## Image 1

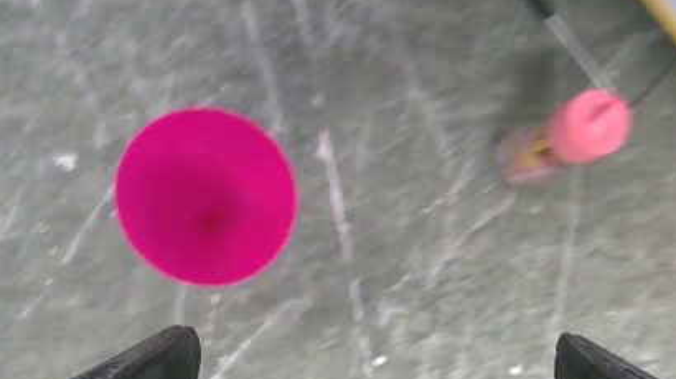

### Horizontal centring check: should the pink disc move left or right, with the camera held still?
Left.

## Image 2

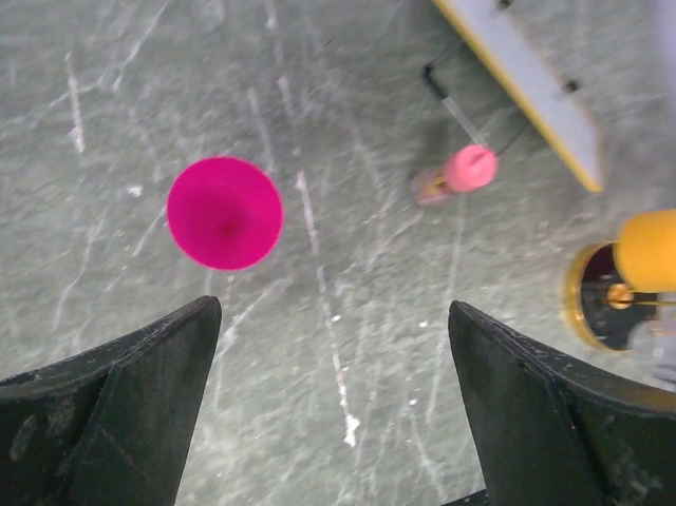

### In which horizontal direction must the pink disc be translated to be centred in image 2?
Left.

